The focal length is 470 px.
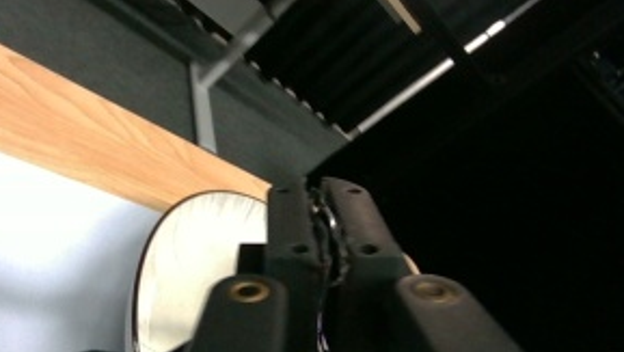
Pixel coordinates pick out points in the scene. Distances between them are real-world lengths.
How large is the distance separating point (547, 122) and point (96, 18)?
4.547ft

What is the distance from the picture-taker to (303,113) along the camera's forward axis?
2.557 metres

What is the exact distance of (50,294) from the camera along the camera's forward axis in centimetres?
16.5

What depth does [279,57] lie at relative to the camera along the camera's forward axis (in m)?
2.361

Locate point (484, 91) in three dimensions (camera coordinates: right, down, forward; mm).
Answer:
(470, -229, 1348)

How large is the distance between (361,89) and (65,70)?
1.707m

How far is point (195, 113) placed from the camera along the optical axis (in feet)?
5.293

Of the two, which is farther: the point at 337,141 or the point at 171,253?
the point at 337,141

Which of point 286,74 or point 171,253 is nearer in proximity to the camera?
point 171,253

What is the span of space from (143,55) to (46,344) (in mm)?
1608

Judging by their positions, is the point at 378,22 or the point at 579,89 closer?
the point at 579,89

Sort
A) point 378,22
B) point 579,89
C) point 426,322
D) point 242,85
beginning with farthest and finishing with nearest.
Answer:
point 378,22 → point 242,85 → point 579,89 → point 426,322

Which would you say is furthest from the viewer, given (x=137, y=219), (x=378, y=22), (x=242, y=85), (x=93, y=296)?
(x=378, y=22)

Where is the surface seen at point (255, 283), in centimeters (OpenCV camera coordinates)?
(-0.9, 1.7, 7.4)

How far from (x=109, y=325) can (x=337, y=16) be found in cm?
225.6

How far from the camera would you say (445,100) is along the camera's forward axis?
1393mm

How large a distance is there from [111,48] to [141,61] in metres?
0.115

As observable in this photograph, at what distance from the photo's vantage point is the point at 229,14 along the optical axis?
1.628 metres

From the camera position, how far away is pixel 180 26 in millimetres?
1982

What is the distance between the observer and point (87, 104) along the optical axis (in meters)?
0.276

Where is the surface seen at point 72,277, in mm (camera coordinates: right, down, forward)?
(-95, 40, 176)

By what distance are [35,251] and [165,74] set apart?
1.585 m

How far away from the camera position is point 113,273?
0.193 m
